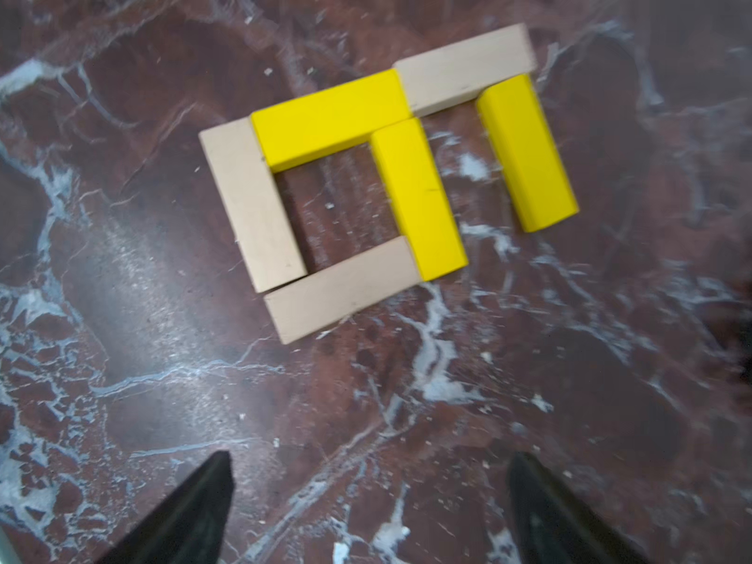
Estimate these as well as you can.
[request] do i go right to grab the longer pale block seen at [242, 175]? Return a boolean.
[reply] False
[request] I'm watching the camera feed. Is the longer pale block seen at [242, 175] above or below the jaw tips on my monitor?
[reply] Above
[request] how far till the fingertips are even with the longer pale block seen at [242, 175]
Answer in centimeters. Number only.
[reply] 12.4
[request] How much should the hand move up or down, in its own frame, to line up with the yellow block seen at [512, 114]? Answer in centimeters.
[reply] up 8.7
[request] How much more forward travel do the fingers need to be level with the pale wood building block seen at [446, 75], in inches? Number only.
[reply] 6.6
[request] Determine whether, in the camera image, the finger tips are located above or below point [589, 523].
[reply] Above
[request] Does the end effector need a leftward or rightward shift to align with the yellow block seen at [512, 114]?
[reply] right
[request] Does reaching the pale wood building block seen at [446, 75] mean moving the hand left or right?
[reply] right
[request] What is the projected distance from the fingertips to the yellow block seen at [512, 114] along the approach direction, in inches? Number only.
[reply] 6.5
